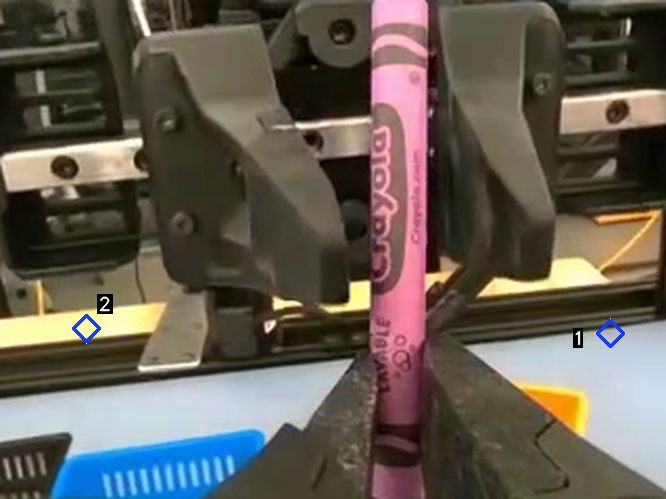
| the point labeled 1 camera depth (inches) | 21.4 |
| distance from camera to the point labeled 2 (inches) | 25.2 |
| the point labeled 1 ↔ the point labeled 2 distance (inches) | 18.4 |
